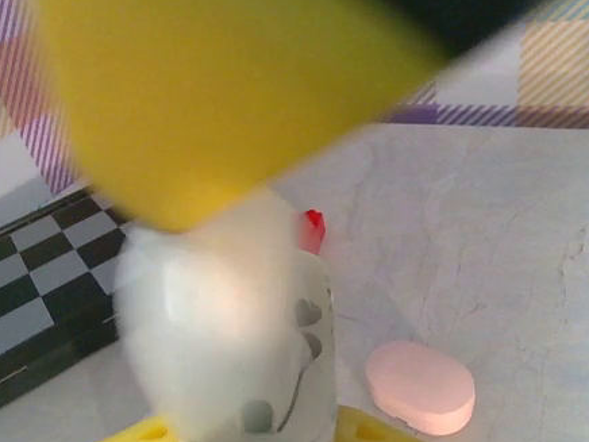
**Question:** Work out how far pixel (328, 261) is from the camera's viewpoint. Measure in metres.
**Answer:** approximately 0.419 metres

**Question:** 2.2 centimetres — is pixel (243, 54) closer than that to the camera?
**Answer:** no

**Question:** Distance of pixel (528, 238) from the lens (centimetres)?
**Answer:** approximately 40.3 centimetres

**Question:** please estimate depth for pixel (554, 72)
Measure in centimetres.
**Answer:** approximately 57.8 centimetres

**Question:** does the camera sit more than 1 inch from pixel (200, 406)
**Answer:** yes

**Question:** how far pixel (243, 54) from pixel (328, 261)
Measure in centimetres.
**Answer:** approximately 38.7 centimetres

